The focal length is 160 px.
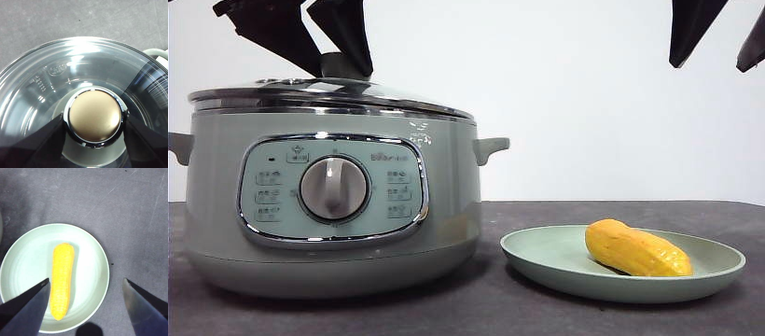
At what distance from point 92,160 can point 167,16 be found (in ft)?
1.406

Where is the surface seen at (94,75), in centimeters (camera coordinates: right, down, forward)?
(1.5, -1.3, 22.9)

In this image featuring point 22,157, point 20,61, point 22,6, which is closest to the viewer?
point 22,157

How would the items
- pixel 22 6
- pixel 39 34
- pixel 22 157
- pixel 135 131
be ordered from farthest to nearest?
1. pixel 22 6
2. pixel 39 34
3. pixel 135 131
4. pixel 22 157

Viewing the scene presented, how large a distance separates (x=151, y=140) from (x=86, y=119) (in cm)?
4.3

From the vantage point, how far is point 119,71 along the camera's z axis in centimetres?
21.9

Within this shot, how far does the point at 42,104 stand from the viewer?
0.744ft

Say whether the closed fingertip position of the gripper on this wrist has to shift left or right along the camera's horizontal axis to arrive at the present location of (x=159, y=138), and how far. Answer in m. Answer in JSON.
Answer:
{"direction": "right", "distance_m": 0.032}

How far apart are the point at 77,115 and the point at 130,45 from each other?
310 mm

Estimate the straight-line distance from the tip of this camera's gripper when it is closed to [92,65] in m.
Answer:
0.106

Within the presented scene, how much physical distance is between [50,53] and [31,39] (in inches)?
7.45

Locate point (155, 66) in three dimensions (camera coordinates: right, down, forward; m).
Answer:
(0.092, -0.023, 0.200)

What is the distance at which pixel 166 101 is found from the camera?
0.626ft

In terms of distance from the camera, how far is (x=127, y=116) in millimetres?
116

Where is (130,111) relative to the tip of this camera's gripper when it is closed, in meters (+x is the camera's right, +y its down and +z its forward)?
(0.057, 0.012, 0.089)

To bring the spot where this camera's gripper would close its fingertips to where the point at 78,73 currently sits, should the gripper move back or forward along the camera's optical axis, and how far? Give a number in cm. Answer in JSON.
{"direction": "forward", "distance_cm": 9.7}

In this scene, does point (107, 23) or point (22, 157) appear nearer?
point (22, 157)

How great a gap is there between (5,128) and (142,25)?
370 millimetres

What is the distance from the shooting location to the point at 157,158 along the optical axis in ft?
0.248

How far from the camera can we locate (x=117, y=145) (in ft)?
0.401

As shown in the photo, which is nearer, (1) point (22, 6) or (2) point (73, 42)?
(2) point (73, 42)

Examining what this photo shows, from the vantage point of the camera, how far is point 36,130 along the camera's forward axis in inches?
8.60

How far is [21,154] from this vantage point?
0.070 metres

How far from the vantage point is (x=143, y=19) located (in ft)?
1.317

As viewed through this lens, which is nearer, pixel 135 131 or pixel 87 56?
pixel 135 131

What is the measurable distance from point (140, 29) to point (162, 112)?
0.264 m

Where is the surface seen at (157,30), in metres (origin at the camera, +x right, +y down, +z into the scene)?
(0.183, -0.133, 0.388)
